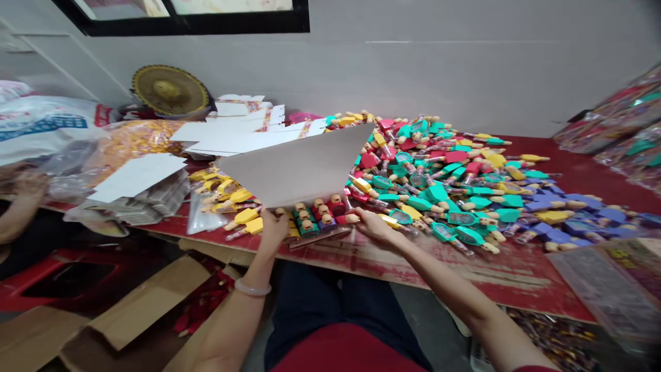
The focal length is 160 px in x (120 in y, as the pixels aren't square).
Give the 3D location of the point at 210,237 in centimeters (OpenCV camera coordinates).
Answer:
(-39.1, 23.1, 55.2)

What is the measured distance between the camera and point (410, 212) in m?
0.588

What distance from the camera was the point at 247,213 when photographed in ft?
1.904

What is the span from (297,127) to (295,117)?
0.425 m

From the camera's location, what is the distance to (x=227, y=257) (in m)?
0.720

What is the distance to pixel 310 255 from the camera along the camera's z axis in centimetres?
49.8

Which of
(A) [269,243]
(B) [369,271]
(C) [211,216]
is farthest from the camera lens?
(C) [211,216]

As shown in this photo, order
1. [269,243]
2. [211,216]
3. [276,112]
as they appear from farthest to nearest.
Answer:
[276,112] → [211,216] → [269,243]

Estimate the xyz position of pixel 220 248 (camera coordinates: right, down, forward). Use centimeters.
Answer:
(-46.4, 36.1, 71.6)

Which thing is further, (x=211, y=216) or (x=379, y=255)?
(x=211, y=216)

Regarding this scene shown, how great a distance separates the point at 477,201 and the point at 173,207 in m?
1.092

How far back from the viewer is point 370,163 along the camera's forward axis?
2.109ft

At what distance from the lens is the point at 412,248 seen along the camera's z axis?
0.353 metres

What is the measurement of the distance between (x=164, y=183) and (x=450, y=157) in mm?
1055

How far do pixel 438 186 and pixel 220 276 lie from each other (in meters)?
1.274

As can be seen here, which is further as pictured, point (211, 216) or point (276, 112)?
point (276, 112)

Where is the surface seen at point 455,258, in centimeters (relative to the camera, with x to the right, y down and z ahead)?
(39.3, 28.8, 49.3)

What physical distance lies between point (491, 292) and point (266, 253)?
587 mm

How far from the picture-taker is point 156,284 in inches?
27.51

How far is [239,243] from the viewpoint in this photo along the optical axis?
0.533 meters

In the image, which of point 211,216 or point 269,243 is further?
point 211,216

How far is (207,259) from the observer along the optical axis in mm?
951

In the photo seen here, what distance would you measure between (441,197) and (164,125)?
4.371 feet
